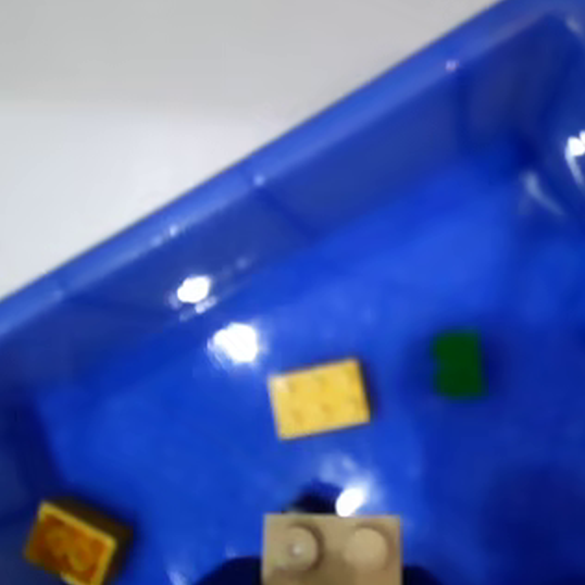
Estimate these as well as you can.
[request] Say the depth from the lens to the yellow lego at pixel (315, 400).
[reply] 16.6 cm.
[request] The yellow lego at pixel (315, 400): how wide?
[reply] 1.6 cm.
